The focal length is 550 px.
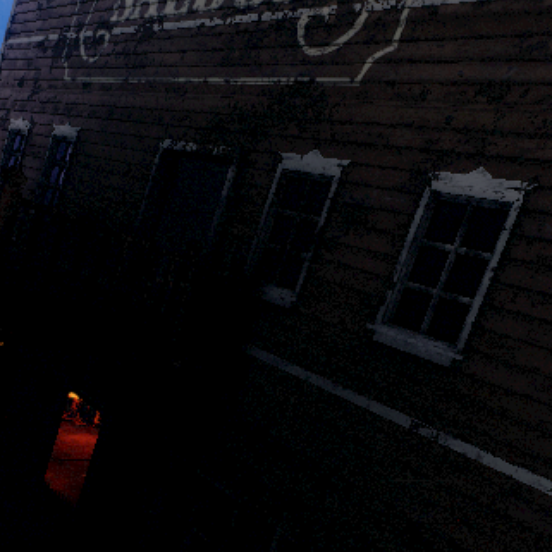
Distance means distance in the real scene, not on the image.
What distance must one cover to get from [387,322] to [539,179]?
1792 millimetres

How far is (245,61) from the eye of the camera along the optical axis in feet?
25.8

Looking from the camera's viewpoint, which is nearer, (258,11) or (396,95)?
(396,95)

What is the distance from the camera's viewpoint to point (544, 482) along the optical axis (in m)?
4.25

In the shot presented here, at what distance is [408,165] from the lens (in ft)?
19.2

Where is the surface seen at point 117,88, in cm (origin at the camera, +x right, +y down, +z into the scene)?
(-265, -301, 985)

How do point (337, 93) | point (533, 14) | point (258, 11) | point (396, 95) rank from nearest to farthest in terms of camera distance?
point (533, 14)
point (396, 95)
point (337, 93)
point (258, 11)

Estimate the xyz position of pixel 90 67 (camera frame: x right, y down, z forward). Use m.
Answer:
(-3.32, -3.58, 10.58)

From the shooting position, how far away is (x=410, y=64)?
6.18 metres

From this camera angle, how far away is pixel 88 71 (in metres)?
10.6

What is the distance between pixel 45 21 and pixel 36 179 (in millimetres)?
3448

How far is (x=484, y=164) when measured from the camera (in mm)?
5356

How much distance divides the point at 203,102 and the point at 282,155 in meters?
1.92

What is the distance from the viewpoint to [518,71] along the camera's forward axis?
213 inches

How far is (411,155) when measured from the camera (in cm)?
587

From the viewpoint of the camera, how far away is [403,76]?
6182mm

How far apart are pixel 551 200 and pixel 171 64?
6.15m

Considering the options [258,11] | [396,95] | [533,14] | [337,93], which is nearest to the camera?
[533,14]

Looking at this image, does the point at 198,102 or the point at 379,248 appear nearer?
the point at 379,248

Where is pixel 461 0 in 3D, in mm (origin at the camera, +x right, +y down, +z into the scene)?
(1789, -2578, 5962)

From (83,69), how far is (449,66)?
7.32 m

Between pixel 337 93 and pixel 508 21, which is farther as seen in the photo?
pixel 337 93

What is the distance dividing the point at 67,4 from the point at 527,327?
10824mm
